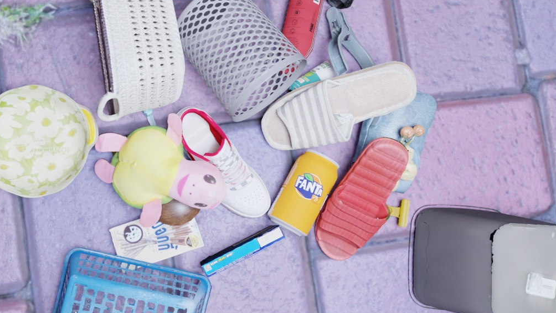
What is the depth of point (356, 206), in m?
0.84
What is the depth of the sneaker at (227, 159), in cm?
88.0
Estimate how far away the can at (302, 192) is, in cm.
90.2
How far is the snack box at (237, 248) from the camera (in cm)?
88.4
